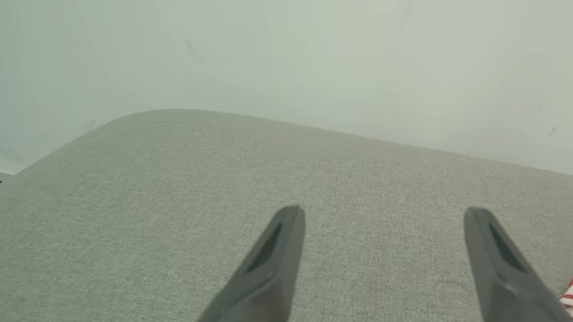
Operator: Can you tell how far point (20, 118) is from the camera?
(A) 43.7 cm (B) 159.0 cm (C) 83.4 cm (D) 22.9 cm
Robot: (C) 83.4 cm
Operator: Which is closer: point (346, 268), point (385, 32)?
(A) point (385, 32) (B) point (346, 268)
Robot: (B) point (346, 268)
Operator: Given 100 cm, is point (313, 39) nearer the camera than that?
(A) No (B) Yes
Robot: (B) Yes
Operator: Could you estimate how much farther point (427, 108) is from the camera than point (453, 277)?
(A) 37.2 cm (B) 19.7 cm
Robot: (A) 37.2 cm
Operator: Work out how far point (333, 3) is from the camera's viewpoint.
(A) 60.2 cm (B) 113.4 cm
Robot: (A) 60.2 cm
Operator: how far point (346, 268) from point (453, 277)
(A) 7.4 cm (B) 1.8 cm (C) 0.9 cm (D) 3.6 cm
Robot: (A) 7.4 cm
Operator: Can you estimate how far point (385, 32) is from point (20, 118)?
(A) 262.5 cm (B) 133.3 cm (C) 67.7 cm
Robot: (C) 67.7 cm
